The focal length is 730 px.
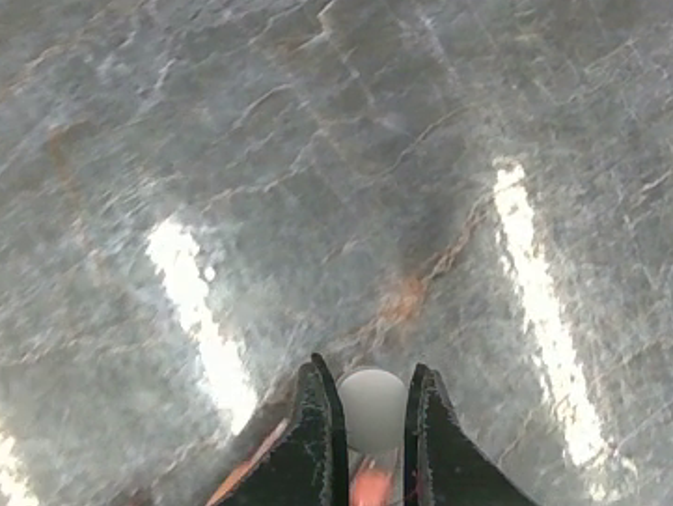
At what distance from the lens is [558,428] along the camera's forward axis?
0.20 m

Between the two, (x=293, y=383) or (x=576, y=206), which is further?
(x=293, y=383)

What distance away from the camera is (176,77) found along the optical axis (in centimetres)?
19.0

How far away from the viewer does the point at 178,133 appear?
194 millimetres

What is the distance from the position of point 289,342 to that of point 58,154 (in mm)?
79

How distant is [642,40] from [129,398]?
0.17 metres

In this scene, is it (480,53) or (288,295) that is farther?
(288,295)

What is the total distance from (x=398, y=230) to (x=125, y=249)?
74 mm

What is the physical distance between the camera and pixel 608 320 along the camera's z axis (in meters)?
0.19

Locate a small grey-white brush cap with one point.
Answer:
(371, 407)

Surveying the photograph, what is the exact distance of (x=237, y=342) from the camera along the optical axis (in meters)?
0.21

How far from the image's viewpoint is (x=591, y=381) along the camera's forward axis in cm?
19.7

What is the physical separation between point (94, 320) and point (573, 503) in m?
0.15

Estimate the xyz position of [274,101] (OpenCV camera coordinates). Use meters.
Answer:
(-0.015, -0.038, 0.189)

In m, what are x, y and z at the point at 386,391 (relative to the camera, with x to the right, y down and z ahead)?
(0.014, 0.038, 0.200)

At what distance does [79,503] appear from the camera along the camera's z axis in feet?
0.74

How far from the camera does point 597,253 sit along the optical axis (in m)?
0.19
